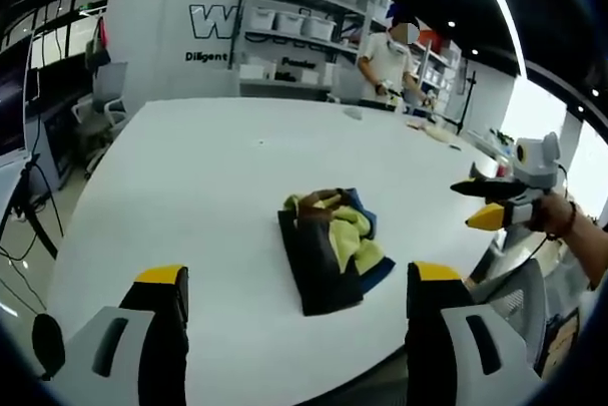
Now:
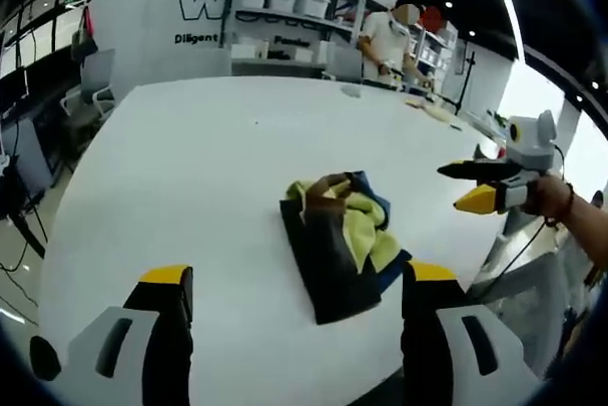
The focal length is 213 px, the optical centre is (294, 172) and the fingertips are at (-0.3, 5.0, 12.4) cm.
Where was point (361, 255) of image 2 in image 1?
[344, 256]
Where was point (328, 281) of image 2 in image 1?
[314, 279]
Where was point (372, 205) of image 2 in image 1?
[357, 216]
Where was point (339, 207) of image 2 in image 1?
[326, 215]
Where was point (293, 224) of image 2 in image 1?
[289, 230]
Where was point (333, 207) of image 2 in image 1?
[320, 214]
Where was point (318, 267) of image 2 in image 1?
[307, 266]
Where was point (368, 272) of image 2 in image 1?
[351, 273]
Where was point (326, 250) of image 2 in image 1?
[313, 252]
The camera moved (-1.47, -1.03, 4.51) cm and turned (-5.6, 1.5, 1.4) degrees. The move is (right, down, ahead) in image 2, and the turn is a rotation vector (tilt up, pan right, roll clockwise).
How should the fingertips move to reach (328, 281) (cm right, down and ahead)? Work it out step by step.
In image 1: (314, 279)
Lens distortion: large, but it has little effect on this depth
Corrected for the turn = (314, 279) rotated by (5.6, -1.5, -1.4) degrees = (310, 253)
Disparity in y = 253 − 281 = -28 px
Pixels from centre = 253 − 172 = 81 px
Depth = (focal length × move down − pixels from centre × move ahead) ÷ disparity = (213 × (-1.03) − 81 × 4.51) ÷ (-28) = (-219.39 − 365.31) ÷ (-28) = -584.7 ÷ (-28) = 20.9 cm
Right of the camera ≈ 3.7 cm
Down from the camera ≈ 11.9 cm
From the fingertips = (right, down, depth) − fingertips = (3.7, 11.9, 20.9) − (-0.3, 5.0, 12.4) = (4.0, 6.9, 8.5) cm
Is that point where the fingertips would close? no
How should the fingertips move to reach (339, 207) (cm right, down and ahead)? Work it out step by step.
In image 1: (326, 215)
Lens distortion: small
Corrected for the turn = (326, 215) rotated by (5.6, -1.5, -1.4) degrees = (321, 193)
Disparity in x = 321 − 339 = -18 px
Pixels from centre = 321 − 294 = 27 px
Depth = (focal length × move right − pixels from centre × move ahead) ÷ disparity = (213 × (-1.47) − 27 × 4.51) ÷ (-18) = (-313.11 − 121.77) ÷ (-18) = -434.88 ÷ (-18) = 24.2 cm
Right of the camera = (x − centre x) × depth ÷ focal length = (339 − 294) × 24.2 ÷ 213 = 5.1 cm
Down from the camera = (y − centre y) × depth ÷ focal length = (207 − 172) × 24.2 ÷ 213 = 4.0 cm
From the fingertips = (right, down, depth) − fingertips = (5.1, 4.0, 24.2) − (-0.3, 5.0, 12.4) = (5.4, -1.0, 11.8) cm
Is that point where the fingertips would close? no
